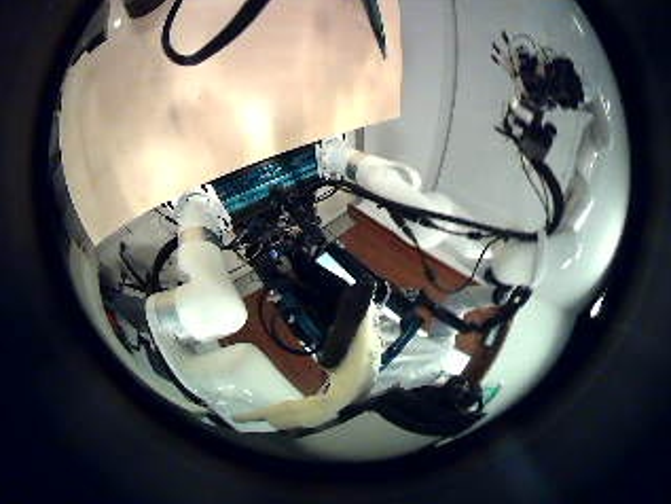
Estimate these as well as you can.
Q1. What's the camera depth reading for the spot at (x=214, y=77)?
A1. 4.9 inches

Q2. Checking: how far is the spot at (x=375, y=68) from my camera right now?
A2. 10.7 inches

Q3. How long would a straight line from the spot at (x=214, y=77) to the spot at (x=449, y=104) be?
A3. 46.2 inches

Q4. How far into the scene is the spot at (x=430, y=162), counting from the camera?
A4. 37.3 inches

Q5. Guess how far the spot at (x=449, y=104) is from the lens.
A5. 21.2 inches

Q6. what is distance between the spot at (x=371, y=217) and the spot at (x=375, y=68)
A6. 61.0 inches

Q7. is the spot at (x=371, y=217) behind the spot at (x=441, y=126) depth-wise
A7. Yes

